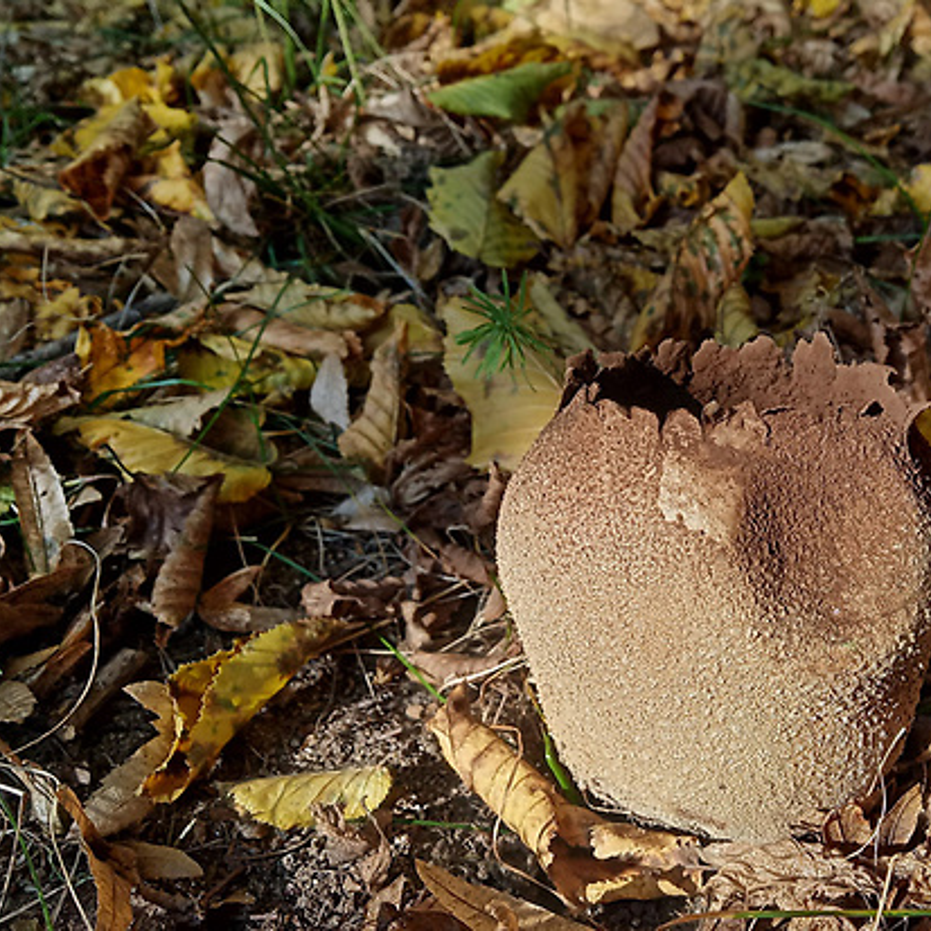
Question: Now determine: the curled leaf seen at (x=233, y=695) or the puffball mushroom, which is farther from the camera?
Answer: The curled leaf.

Question: The puffball mushroom seen at (x=729, y=580) from the green leaf seen at (x=501, y=91), distance?
Answer: About 30 cm.

Question: For the log: distance between the curled leaf seen at (x=233, y=695) and the dry brown leaf seen at (x=562, y=823)?
Answer: About 10 cm.

Question: Which has more distance from the camera: the dry brown leaf seen at (x=562, y=823) or the green leaf seen at (x=501, y=91)?
Answer: The green leaf.

